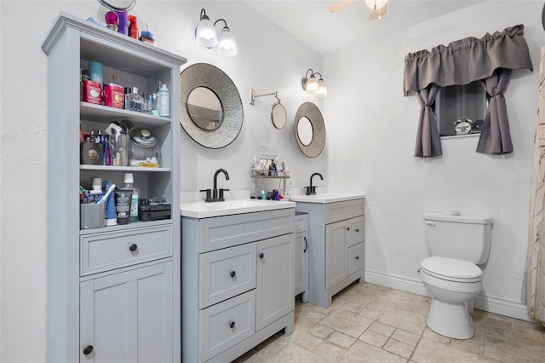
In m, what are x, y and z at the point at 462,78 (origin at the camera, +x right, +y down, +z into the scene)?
(1.60, -0.86, 2.39)

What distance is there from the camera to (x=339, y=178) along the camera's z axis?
3.18 meters

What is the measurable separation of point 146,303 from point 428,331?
6.20ft

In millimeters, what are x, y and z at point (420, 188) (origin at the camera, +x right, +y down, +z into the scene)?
(1389, 68, 2680)

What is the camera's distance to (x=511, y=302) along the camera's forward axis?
2256 millimetres

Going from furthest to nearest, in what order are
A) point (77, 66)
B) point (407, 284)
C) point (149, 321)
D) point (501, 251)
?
point (407, 284) → point (501, 251) → point (149, 321) → point (77, 66)

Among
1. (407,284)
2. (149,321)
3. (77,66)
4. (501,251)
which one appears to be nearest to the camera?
(77,66)

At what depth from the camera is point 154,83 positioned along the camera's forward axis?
5.30ft

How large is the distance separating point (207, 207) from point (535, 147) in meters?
2.34

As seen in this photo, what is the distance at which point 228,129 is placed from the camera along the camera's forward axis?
7.13 feet

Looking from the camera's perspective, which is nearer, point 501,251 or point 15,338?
point 15,338

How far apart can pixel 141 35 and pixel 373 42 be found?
7.82ft

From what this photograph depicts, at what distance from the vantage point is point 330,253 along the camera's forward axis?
2.41 meters

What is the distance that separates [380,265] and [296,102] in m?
1.87

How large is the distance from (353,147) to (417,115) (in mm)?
681

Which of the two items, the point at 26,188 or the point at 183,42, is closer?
the point at 26,188

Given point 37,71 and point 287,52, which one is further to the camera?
point 287,52

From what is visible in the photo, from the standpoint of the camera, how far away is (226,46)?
2.00m

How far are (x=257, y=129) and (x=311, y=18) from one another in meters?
1.12

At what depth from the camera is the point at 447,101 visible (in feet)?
8.53

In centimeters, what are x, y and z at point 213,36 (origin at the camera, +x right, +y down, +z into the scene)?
(-39, -96, 189)

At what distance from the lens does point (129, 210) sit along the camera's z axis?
52.0 inches

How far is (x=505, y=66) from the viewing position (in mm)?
2146
